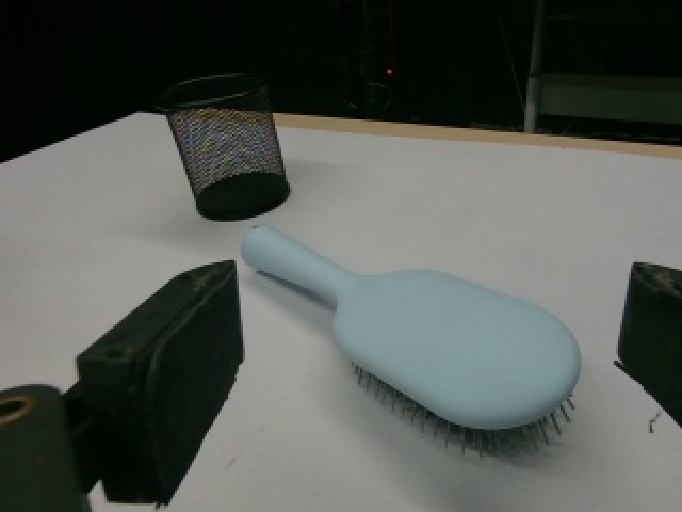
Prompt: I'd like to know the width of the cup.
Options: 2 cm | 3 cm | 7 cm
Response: 7 cm

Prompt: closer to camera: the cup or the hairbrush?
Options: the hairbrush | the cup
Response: the hairbrush

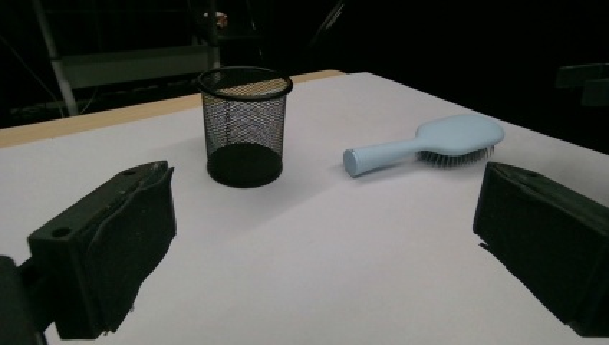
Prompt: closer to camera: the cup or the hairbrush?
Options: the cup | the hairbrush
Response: the cup

